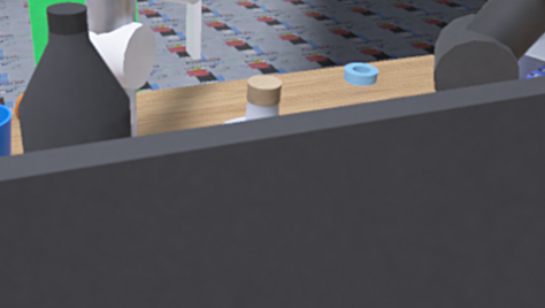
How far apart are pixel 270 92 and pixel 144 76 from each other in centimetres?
24.6

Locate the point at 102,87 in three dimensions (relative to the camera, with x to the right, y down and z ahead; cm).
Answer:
(-12.8, -5.0, 47.2)

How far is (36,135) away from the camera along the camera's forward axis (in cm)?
46.5

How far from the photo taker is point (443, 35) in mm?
957

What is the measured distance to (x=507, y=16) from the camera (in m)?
0.859

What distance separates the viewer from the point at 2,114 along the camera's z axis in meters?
0.785

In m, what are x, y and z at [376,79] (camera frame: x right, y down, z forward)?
(0.183, -0.132, 1.151)

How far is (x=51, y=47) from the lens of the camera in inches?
18.03

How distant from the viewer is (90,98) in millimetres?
464

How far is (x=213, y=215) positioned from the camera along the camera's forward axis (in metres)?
0.315

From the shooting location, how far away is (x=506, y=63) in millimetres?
868

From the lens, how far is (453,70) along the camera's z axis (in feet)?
2.916

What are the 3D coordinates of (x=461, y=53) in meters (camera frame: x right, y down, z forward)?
(0.251, -0.135, 0.875)
